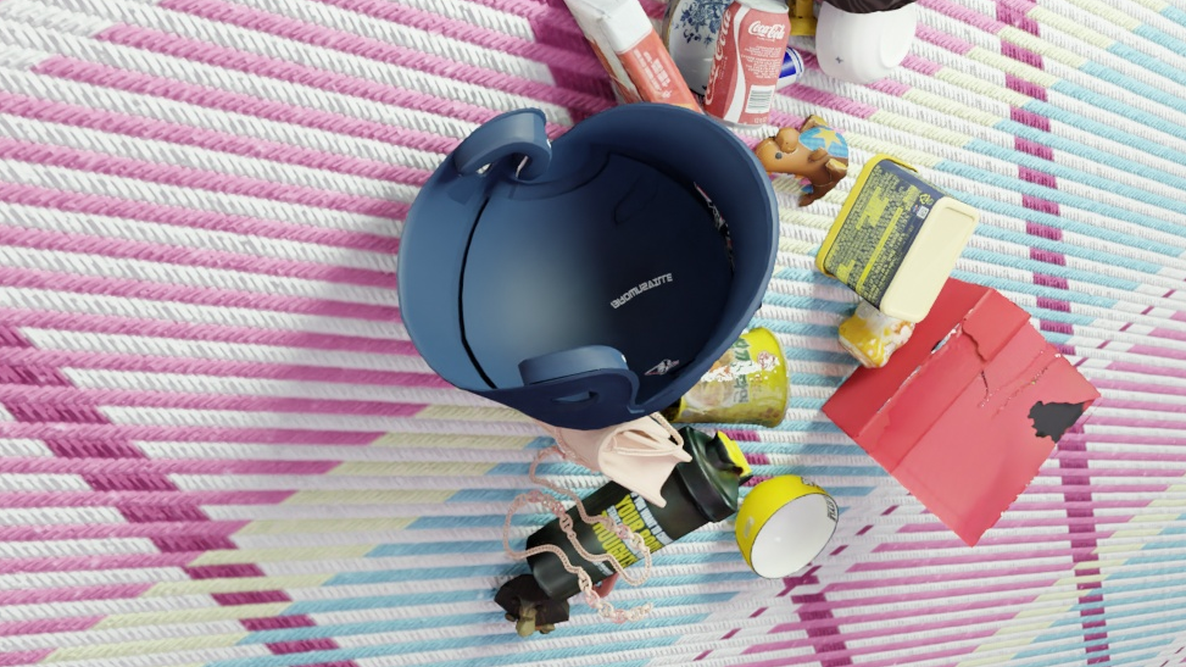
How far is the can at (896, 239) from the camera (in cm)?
110.1
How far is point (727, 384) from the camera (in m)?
1.02
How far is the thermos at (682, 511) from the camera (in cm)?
106.7
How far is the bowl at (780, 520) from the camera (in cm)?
123.5
